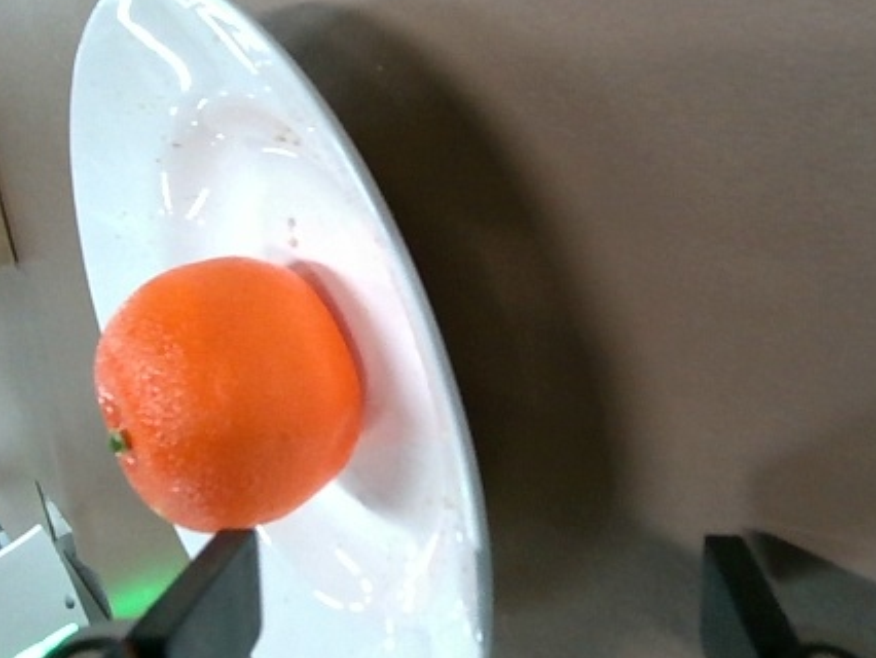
How far sideways, vertically and forward or back is the orange at pixel (227, 364) from the tool tip, in inches? Count right and up and forward as positive.
[-2.5, 1.3, 1.3]
Whether the round white plate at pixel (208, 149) is to the gripper's right.
No
Quick check: fingertips to the round white plate, along the approach axis, how far, in inches?
3.5
Quick one: in the hand's frame, is the round white plate up or down from the tool line, and how far, in inches? Use signs: + is up.
3.4
